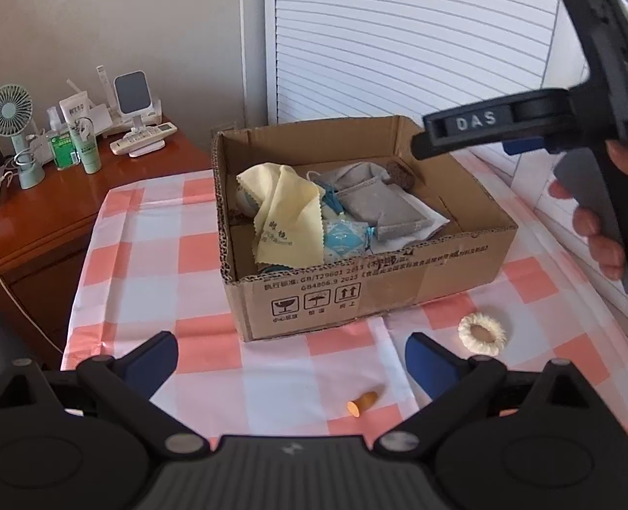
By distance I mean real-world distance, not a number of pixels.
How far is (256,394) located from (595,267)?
49.0 centimetres

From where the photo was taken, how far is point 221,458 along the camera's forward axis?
5.4cm

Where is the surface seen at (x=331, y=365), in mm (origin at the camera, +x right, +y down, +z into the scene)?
(15, 88, 285)

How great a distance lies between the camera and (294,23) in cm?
77.4

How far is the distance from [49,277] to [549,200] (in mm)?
798

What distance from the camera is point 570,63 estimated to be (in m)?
0.330

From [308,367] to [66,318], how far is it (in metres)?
0.532

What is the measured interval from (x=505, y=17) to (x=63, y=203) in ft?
2.528

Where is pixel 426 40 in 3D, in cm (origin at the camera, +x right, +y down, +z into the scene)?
(20.0, -36.9, 53.5)

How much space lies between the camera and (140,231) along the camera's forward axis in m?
0.387

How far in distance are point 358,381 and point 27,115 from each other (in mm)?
713

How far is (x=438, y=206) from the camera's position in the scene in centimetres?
40.5

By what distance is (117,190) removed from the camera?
17.66 inches

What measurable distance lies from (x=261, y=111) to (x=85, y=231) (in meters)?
0.711

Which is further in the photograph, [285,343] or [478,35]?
[478,35]

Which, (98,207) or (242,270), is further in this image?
(98,207)

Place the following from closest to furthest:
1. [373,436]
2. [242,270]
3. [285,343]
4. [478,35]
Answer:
[373,436] → [285,343] → [242,270] → [478,35]

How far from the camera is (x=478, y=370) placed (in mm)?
88

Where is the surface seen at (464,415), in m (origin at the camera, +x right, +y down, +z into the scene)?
(0.033, 0.035, 0.069)

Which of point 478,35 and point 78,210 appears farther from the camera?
point 78,210

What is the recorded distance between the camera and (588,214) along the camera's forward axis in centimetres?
16.7

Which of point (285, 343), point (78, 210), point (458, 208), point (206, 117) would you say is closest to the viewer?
point (285, 343)

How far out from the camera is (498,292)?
1.115ft
